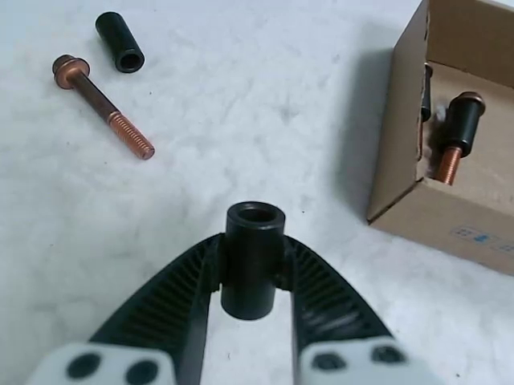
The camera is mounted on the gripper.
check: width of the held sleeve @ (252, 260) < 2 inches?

yep

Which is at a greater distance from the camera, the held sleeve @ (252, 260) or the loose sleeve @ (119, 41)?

the loose sleeve

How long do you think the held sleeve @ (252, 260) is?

roughly 1.6 inches

